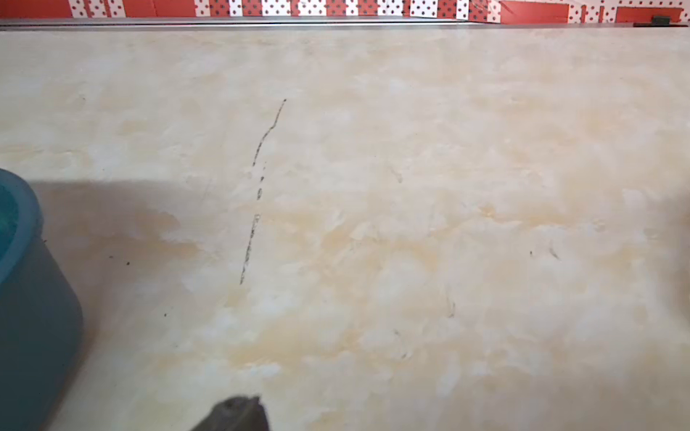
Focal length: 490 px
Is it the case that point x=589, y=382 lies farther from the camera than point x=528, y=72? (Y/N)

N

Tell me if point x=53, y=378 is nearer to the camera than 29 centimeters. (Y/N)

Y

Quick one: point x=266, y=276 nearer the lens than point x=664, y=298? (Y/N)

N

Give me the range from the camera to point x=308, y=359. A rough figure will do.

23 centimeters

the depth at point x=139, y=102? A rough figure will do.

39 centimeters

